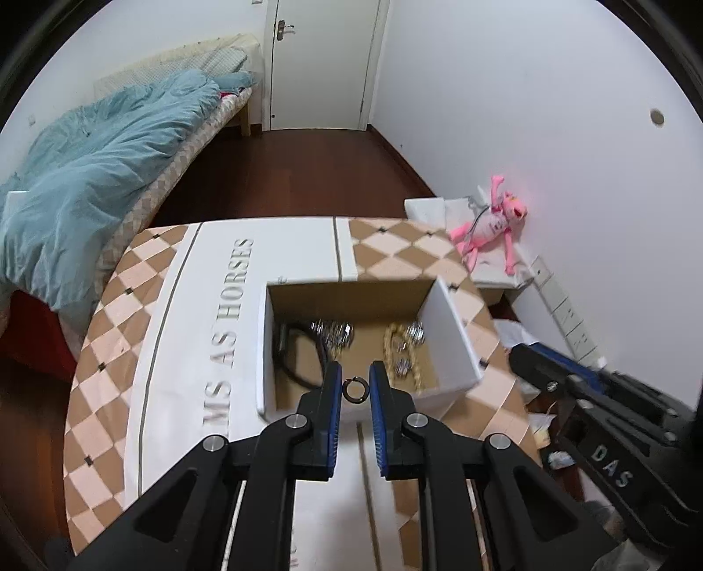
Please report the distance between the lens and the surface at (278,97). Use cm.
170.7 cm

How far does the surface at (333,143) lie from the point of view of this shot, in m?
1.822 m

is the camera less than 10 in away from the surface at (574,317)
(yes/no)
no

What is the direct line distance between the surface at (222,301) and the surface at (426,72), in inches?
62.2 in

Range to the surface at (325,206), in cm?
124.1 cm

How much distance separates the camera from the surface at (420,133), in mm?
1309 mm

